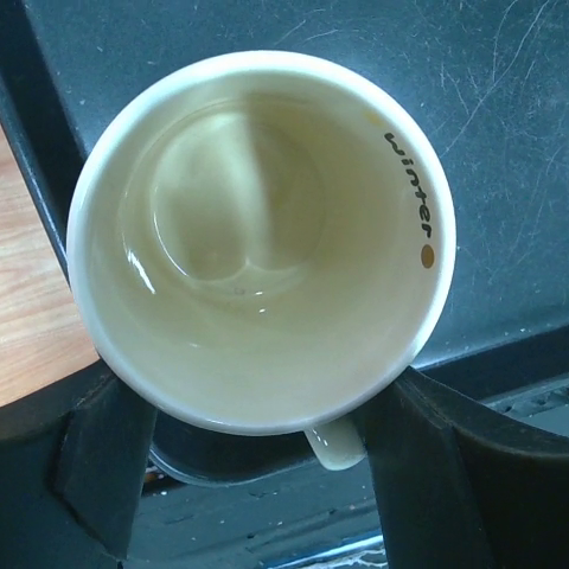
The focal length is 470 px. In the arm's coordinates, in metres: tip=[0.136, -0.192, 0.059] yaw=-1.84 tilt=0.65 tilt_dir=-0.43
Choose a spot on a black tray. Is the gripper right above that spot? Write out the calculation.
Black tray: at (518, 88)
Where the gripper would land: (258, 346)
Error right in the image ≈ 0.106 m
Error up in the image ≈ 0.090 m
Image right, in the arm's axes = (cos(yaw), sin(yaw)) = (cos(-1.84), sin(-1.84)) = (-0.266, -0.964)
Image up, in the arm's axes = (-sin(yaw), cos(yaw)) = (0.964, -0.266)
Move = error right × image right + error up × image up = 0.106 × (-0.266, -0.964) + 0.090 × (0.964, -0.266) = (0.059, -0.126) m
Target = tip + move = (0.136, -0.192) + (0.059, -0.126) = (0.195, -0.318) m
Length of the move = √(0.059² + (-0.126)²) = 0.139 m
Lined up (within 0.02 m)? 0.139 ≥ 0.02, so no
